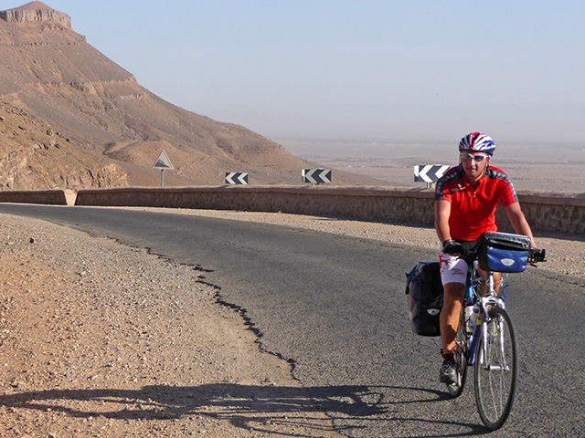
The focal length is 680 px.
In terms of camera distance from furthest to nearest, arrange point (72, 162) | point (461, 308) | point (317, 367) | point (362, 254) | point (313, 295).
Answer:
point (72, 162) > point (362, 254) > point (313, 295) > point (317, 367) > point (461, 308)

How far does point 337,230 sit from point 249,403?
12267 mm

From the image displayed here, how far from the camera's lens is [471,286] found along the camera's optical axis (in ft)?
16.0

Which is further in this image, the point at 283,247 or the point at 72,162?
the point at 72,162

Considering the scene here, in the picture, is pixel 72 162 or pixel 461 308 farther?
pixel 72 162

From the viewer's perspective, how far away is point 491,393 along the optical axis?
185 inches

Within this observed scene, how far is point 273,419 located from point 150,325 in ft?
9.82

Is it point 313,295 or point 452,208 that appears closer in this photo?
point 452,208

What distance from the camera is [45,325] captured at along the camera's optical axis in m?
7.49

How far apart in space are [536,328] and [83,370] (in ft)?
15.0

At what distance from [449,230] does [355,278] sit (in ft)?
17.5

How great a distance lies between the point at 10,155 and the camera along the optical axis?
59.3 meters

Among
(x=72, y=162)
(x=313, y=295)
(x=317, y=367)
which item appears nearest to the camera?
(x=317, y=367)

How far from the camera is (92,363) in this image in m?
6.12

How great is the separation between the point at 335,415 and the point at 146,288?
5139mm

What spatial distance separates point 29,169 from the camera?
60.4 meters

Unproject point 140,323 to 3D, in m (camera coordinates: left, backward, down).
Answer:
(1.70, -7.58, 1.17)

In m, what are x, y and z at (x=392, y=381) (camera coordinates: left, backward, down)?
(-0.83, -5.66, 1.35)

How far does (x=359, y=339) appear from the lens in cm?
693

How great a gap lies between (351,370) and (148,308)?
3279 millimetres

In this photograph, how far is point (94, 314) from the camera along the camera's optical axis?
7970 millimetres

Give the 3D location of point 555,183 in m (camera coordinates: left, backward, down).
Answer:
(-26.76, -70.05, -3.58)

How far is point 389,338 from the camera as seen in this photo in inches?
274
